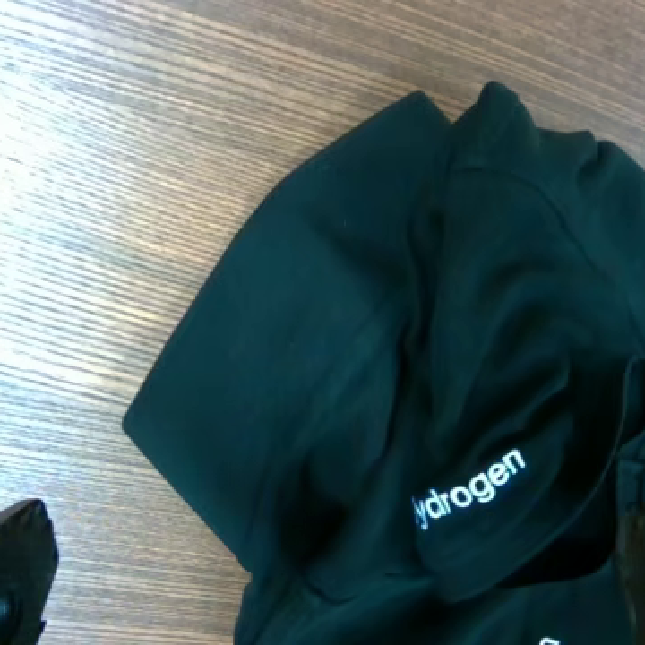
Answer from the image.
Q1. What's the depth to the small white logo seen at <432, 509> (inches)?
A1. The depth at the small white logo seen at <432, 509> is 8.9 inches.

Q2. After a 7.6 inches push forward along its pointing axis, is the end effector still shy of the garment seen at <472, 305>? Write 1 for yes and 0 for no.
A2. 0

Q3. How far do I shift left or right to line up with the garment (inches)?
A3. The left-right offset of the garment with respect to the end effector is 2.0 inches to the right.

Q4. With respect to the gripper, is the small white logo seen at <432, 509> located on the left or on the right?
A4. To center on the small white logo seen at <432, 509>, the arm must translate right.

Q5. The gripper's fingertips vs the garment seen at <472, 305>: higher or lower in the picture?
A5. In the picture, the gripper's fingertips appear lower than the garment seen at <472, 305>.

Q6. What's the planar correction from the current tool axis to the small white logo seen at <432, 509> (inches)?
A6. To line the gripper up with the small white logo seen at <432, 509> in its own frame, it should move 1.4 inches to the right and 3.6 inches down.

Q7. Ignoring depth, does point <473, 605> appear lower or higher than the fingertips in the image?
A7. Point <473, 605> is lower in the image.

